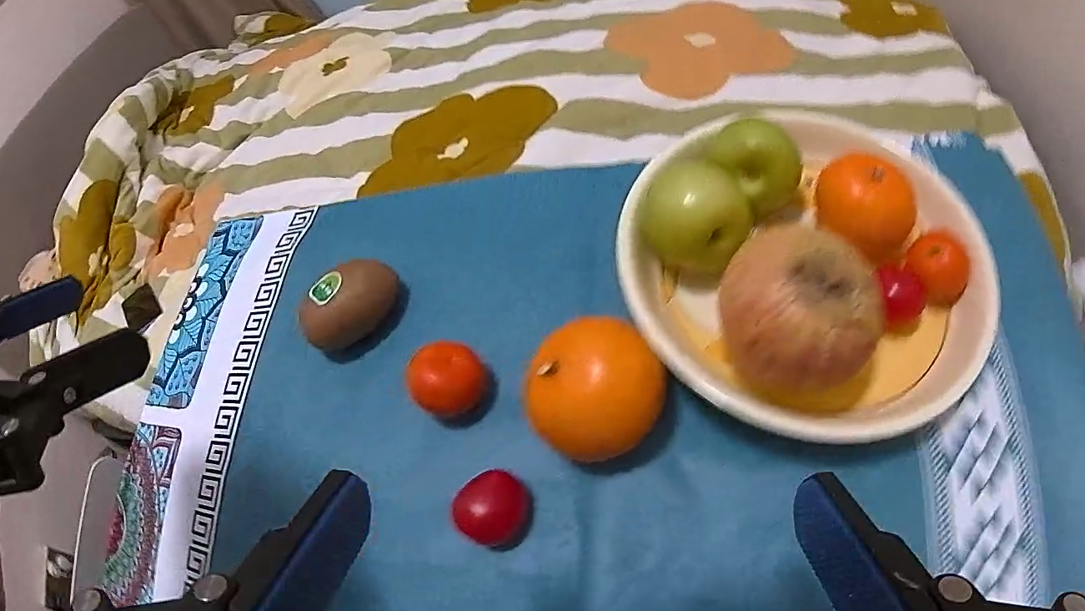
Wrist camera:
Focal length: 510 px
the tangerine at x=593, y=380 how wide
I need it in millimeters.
Maybe 56 millimeters.
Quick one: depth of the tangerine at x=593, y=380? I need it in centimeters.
Its depth is about 19.4 centimeters.
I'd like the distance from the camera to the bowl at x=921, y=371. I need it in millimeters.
Somewhere near 209 millimeters.
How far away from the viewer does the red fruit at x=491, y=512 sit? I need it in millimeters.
About 203 millimeters from the camera.
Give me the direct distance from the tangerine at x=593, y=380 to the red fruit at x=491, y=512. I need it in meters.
I get 0.071 meters.
